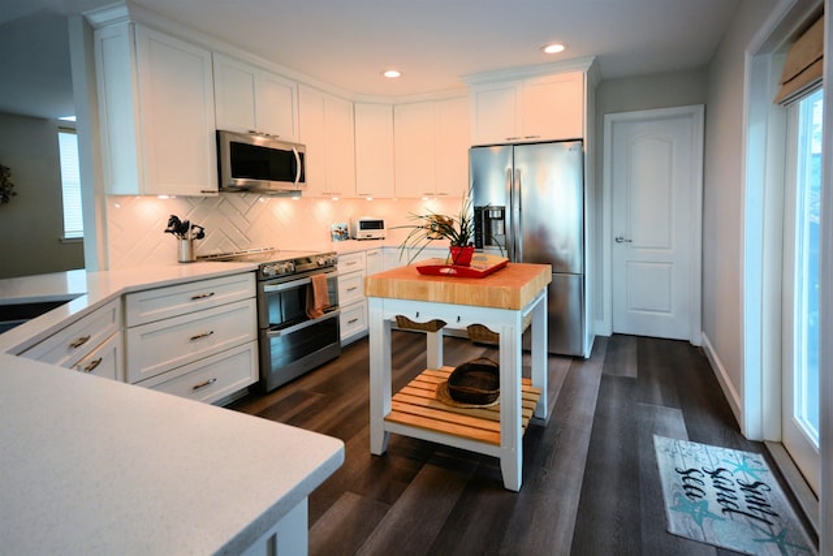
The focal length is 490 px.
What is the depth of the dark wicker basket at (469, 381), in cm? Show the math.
Endpoints: (446, 382), (500, 382)
Actual span: about 28.9 cm
Span in the image = 500 - 446 = 54 px
Depth = focal length * actual span / span in the image = 490 * 28.9 / 54 = 262.2 cm
